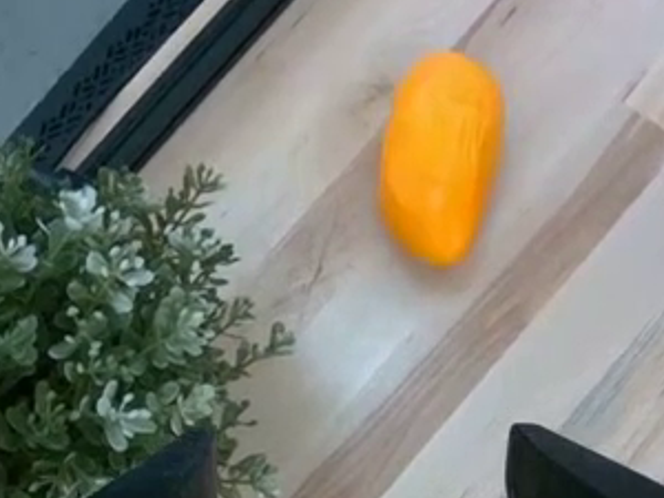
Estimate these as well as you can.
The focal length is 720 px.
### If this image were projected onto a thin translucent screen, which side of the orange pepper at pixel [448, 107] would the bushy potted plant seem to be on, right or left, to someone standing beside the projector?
left

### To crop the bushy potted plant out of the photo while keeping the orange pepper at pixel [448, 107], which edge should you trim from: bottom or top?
bottom

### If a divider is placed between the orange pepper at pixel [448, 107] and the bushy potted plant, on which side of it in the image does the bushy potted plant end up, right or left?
left

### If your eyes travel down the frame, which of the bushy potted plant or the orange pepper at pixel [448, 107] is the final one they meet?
the bushy potted plant

